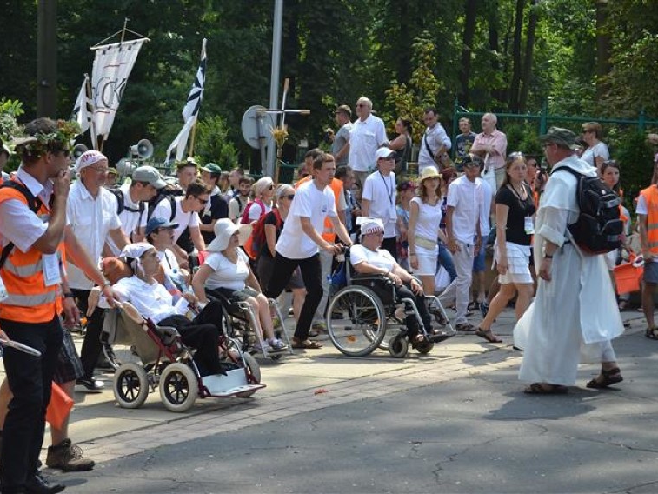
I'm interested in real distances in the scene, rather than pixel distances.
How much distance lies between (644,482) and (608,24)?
836 inches

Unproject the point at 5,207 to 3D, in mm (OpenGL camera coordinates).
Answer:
(-1736, 212, -7164)

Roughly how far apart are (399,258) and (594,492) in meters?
9.57

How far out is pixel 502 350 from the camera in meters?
13.4

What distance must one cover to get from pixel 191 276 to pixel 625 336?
471 centimetres

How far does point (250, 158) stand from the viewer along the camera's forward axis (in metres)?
41.4

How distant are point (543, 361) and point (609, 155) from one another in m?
10.7

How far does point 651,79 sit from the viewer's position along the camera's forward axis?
26.6 metres

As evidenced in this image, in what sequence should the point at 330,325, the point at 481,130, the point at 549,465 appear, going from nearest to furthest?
the point at 549,465
the point at 330,325
the point at 481,130

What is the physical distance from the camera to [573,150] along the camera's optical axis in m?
11.0

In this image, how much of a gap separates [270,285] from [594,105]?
54.8 ft

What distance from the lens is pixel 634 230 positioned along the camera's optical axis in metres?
17.7

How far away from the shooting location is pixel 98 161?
10.6 meters

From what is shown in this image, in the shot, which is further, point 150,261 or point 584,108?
point 584,108

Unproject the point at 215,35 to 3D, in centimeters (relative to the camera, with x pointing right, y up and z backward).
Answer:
(-347, 646, -4067)

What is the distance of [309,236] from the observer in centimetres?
1344

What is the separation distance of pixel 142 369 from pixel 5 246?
3092 millimetres

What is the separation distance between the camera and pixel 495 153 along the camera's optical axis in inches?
781

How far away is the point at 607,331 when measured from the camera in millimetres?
10709

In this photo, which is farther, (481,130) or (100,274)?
(481,130)

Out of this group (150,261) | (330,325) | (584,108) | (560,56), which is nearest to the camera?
(150,261)

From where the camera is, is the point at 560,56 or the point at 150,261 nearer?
the point at 150,261

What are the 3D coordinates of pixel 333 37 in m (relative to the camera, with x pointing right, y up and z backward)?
(0.13, 6.36, -40.56)
